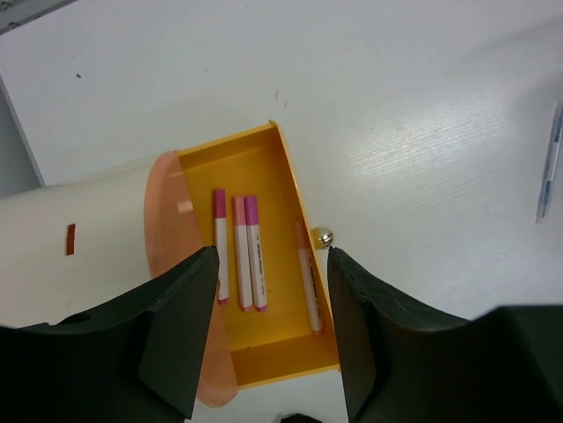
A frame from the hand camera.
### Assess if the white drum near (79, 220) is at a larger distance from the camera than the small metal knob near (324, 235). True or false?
False.

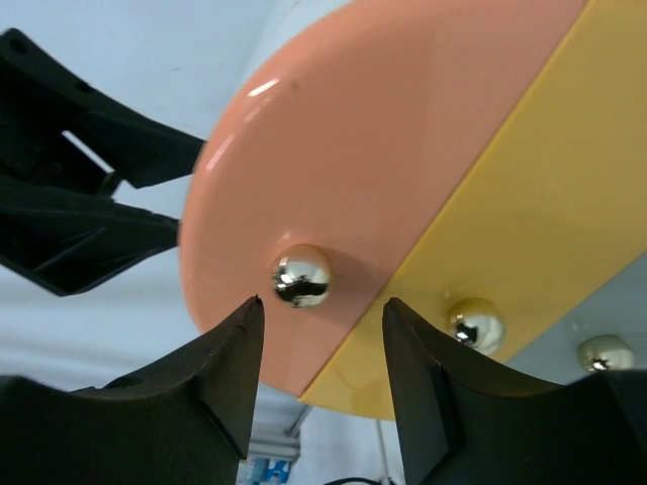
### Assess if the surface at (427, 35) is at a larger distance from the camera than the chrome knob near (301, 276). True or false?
False.

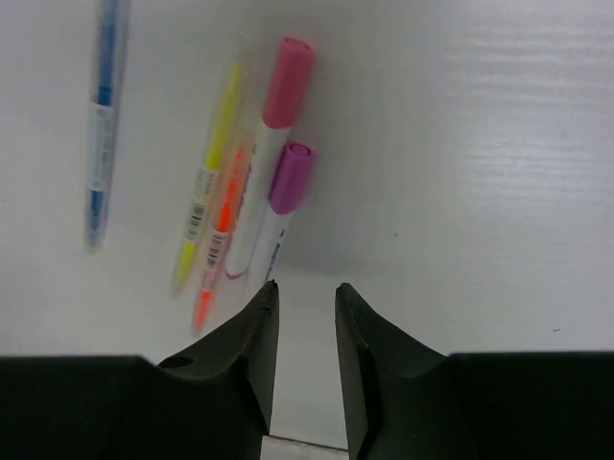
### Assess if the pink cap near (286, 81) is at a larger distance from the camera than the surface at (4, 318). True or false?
False.

